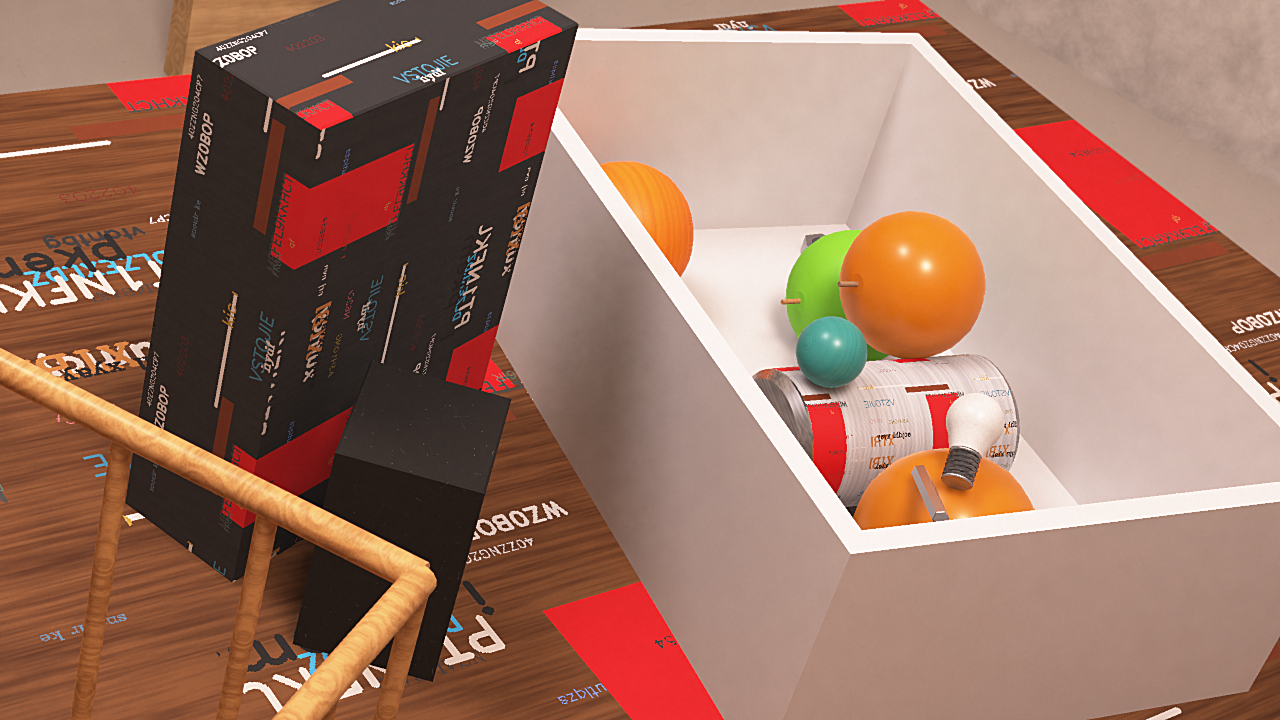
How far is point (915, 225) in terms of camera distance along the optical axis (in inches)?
39.48

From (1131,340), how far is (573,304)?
0.265m

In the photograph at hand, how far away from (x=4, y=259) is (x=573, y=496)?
28.8 centimetres

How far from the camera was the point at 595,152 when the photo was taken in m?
1.119

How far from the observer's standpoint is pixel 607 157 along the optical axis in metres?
1.125

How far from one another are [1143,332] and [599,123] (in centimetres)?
29.2

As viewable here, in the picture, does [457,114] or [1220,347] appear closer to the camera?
[457,114]

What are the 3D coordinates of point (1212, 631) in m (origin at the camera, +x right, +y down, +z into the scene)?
(0.247, 0.117, 0.940)

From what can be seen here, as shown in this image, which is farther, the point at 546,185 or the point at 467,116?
the point at 546,185

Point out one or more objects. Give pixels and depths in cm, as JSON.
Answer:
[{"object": "ball", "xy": [831, 352], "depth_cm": 95.1}, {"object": "box", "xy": [406, 499], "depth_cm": 81.0}]

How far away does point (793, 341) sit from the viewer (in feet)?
3.670

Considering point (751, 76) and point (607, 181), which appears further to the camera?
point (751, 76)

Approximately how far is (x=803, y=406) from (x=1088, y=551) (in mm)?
155

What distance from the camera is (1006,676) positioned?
0.893m

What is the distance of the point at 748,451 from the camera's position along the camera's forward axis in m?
0.855

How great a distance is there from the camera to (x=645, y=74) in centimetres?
110.1

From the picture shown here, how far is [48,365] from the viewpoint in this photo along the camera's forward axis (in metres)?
0.957

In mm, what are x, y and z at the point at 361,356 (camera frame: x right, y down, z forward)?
(-111, -1, 865)
